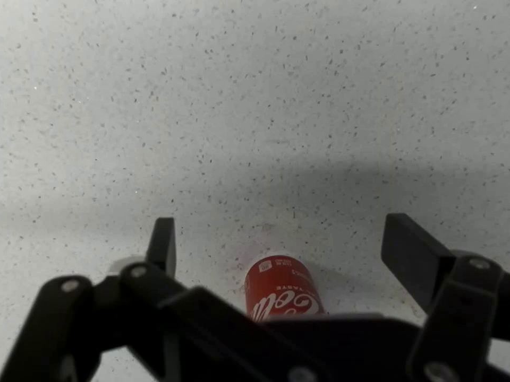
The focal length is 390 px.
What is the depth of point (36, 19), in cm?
28.1
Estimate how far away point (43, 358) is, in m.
0.081
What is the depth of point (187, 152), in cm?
30.3
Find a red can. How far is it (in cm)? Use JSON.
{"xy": [281, 293], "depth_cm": 25.9}
